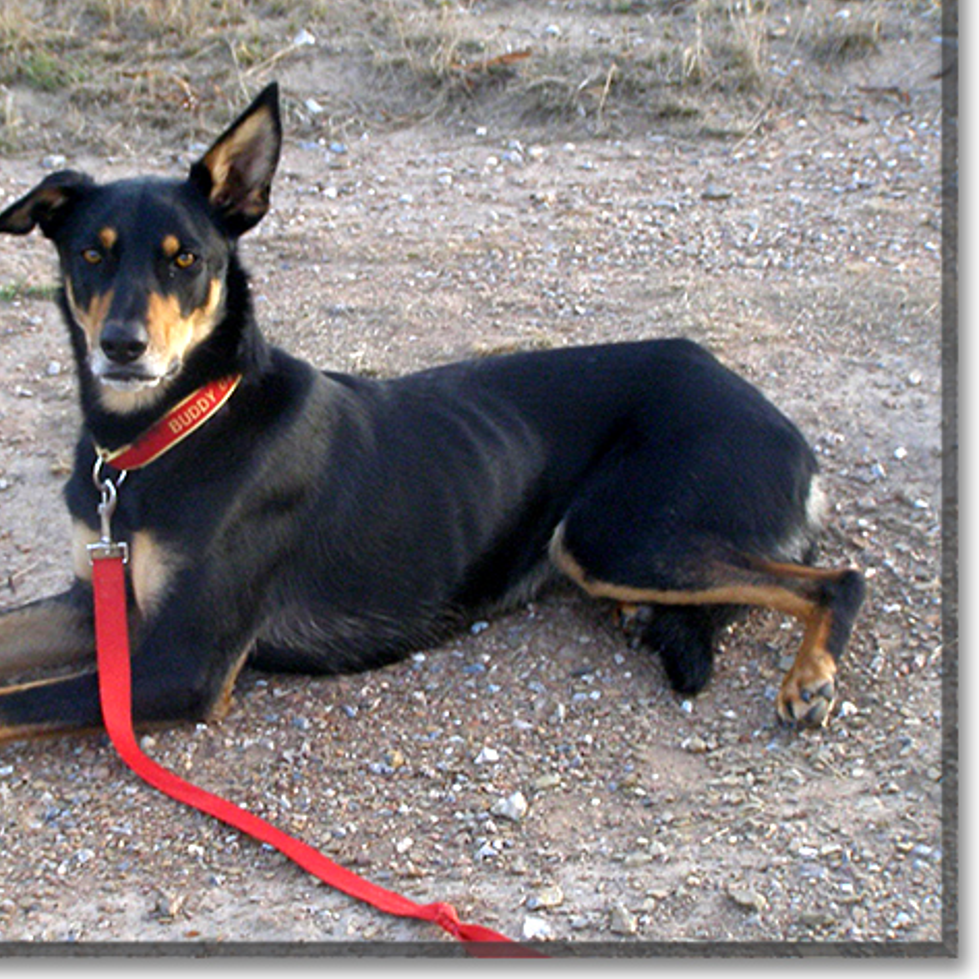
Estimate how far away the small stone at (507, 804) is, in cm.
369.3
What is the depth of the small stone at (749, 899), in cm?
328.7
